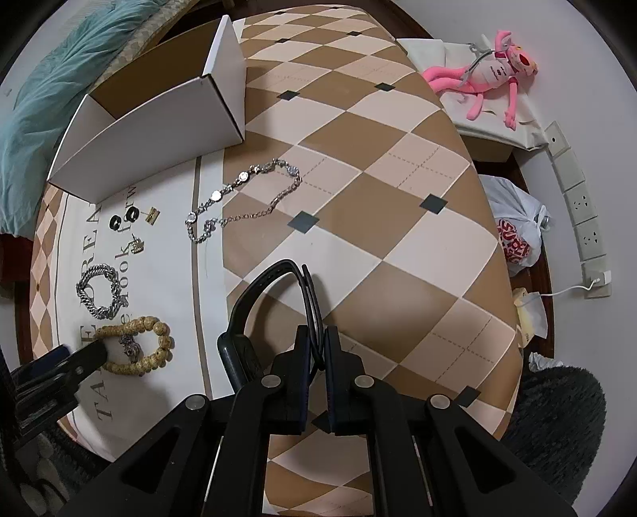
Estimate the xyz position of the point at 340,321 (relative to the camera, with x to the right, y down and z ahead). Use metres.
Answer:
(0.013, 0.028, 0.134)

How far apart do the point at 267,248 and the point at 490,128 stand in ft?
2.02

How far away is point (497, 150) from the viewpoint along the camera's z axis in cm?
46.7

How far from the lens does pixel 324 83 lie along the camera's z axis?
0.543 ft

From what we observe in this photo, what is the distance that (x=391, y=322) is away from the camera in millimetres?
129

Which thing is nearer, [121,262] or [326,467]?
[326,467]

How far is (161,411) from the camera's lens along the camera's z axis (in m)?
0.13

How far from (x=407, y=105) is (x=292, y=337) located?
19.3cm

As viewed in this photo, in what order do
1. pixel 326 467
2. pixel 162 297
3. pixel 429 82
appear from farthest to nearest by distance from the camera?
pixel 429 82, pixel 162 297, pixel 326 467

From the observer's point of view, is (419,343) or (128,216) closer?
(419,343)

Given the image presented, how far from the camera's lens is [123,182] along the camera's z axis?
6.14 inches

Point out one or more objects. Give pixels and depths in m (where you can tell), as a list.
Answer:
- plastic bag [514, 231]: 0.387 m
- checkered tablecloth [358, 167]: 0.149 m
- pink plush toy [493, 72]
- black smartwatch [241, 310]: 0.127 m

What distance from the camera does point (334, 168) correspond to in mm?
150

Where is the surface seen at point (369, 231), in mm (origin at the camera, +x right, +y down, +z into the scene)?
(31, -23, 141)

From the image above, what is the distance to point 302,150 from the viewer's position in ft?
0.51

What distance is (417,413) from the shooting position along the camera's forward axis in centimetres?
6.0

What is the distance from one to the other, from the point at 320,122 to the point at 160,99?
114 mm

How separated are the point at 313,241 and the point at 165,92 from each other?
0.427ft
